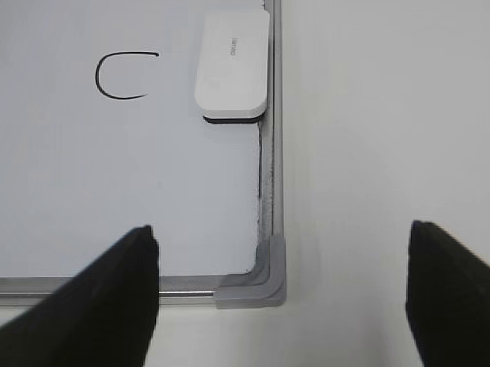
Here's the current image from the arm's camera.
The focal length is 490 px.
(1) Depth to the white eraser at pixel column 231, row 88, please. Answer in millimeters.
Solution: 415 millimeters
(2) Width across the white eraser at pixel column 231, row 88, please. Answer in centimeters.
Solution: 6.0 centimeters
